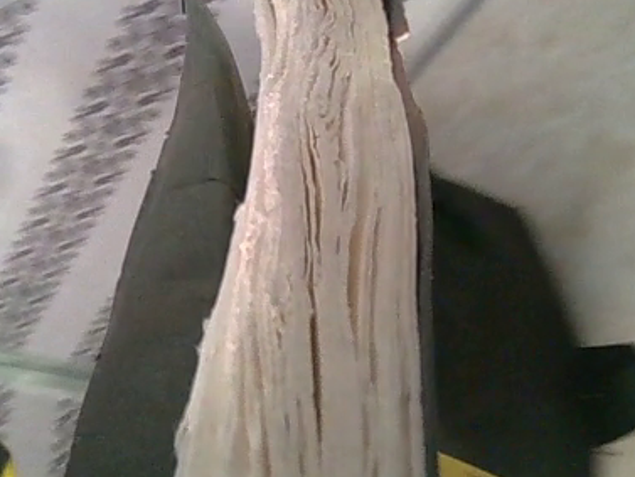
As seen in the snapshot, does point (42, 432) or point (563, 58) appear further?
point (42, 432)

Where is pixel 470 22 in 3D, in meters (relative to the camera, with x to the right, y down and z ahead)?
(0.124, -0.175, 0.533)

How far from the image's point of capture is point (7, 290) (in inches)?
31.35

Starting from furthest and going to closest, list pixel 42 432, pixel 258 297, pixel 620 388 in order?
1. pixel 42 432
2. pixel 620 388
3. pixel 258 297

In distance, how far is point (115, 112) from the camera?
2.002 ft

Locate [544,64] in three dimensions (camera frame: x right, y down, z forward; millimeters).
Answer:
(155, -118, 451)

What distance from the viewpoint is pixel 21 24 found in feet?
1.74

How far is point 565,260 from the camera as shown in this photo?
396mm

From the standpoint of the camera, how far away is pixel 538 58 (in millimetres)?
458

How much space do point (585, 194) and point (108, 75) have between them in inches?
16.04

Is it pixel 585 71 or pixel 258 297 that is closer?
pixel 258 297

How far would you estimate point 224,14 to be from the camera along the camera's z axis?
1.791 feet

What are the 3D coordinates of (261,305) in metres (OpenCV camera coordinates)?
(-0.006, 0.007, 0.070)

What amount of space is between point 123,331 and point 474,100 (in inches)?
18.35

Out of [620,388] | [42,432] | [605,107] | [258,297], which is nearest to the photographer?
[258,297]

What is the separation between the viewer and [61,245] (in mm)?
746

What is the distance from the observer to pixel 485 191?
0.47m

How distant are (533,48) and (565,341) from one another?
0.21m

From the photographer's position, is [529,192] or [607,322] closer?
[607,322]

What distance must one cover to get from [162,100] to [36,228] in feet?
0.76

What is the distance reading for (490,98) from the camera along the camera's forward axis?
489 mm

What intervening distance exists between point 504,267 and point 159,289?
0.35m

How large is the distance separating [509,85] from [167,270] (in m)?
0.44
